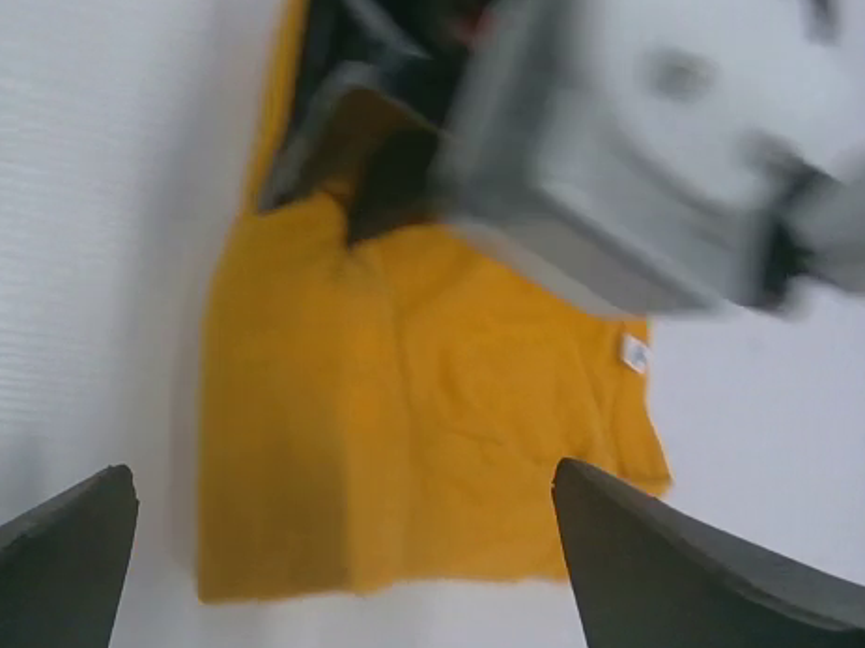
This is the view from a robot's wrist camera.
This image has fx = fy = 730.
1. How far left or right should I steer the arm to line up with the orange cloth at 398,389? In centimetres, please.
Just about 1.9 cm right.
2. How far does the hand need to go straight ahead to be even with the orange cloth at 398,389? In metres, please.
Around 0.091 m to go.
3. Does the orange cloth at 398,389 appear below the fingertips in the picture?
No.
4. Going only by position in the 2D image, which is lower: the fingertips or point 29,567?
In the 2D image, point 29,567 appears lower than the fingertips.
